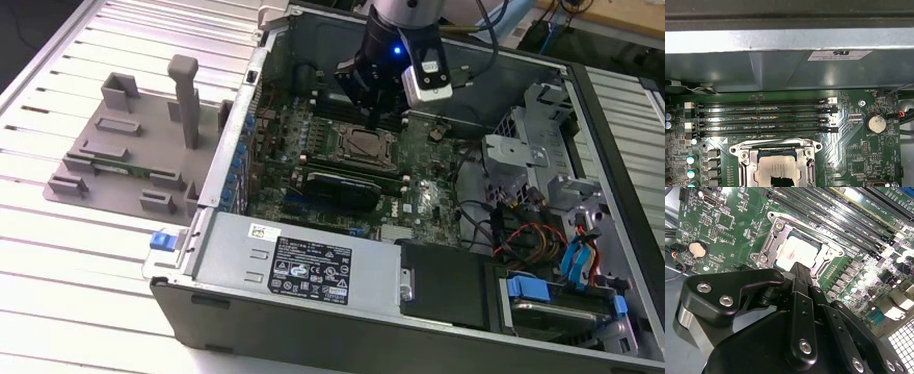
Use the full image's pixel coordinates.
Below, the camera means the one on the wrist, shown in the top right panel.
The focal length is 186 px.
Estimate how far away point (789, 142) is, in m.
0.207
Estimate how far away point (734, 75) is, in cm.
15.1
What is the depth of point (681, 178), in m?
0.204
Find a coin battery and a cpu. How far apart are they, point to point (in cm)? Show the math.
Coin battery: pixel (876, 124), depth ~ 20.7 cm
Cpu: pixel (777, 166), depth ~ 20.0 cm
Difference in the image plane ~ 12.0 cm
Depth difference = 20.7 - 20.0 = 0.7 cm
Straight-line distance = sqrt(difference in the image plane**2 + depth difference**2) = sqrt(12.0**2 + 0.7**2) = 12.0 cm
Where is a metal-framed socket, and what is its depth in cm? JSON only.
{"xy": [743, 171], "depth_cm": 20.2}
